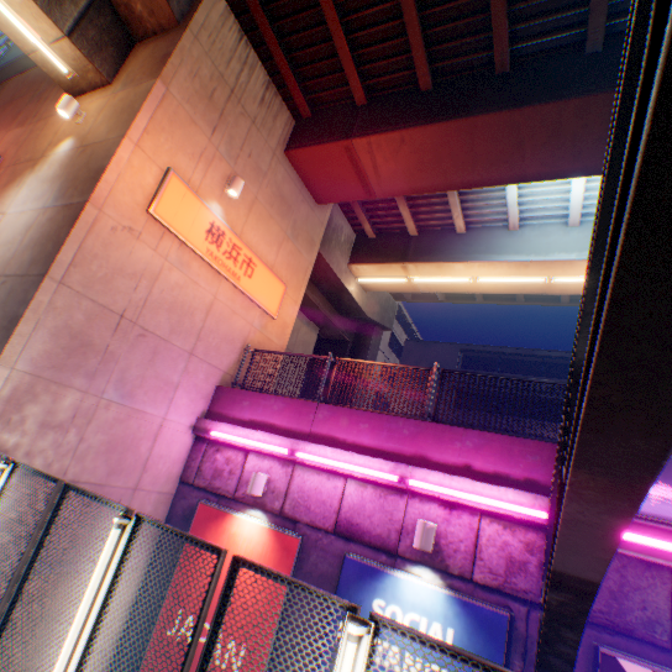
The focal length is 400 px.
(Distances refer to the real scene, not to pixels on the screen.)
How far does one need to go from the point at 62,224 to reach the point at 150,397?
3511mm

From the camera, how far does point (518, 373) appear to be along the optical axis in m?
27.8

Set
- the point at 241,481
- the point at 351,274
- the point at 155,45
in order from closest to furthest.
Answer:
the point at 241,481 < the point at 155,45 < the point at 351,274

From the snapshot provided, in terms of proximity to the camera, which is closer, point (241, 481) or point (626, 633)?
point (626, 633)

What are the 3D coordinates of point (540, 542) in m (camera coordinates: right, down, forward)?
(3.01, 3.06, 5.61)

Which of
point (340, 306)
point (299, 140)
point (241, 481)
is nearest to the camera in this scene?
point (241, 481)

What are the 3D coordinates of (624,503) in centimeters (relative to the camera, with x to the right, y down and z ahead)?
(129, 75, 170)

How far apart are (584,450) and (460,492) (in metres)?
5.13

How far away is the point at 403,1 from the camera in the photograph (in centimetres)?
860

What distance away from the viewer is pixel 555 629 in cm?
313

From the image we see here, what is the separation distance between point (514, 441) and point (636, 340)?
6.07m

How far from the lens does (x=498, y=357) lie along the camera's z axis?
91.9 ft

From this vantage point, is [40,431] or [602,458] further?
[40,431]

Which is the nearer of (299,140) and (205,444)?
(205,444)

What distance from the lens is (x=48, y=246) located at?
6943 mm

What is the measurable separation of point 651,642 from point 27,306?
9938mm

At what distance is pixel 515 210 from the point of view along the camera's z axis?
1268 centimetres

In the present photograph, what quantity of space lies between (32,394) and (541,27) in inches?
471

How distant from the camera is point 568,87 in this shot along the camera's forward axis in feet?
26.9

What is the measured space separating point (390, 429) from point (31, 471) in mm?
5423

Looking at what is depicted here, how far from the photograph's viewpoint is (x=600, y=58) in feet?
26.8

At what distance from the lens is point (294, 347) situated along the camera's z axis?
17.6 meters

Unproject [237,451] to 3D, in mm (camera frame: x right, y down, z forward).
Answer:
(-2142, 2551, 8583)
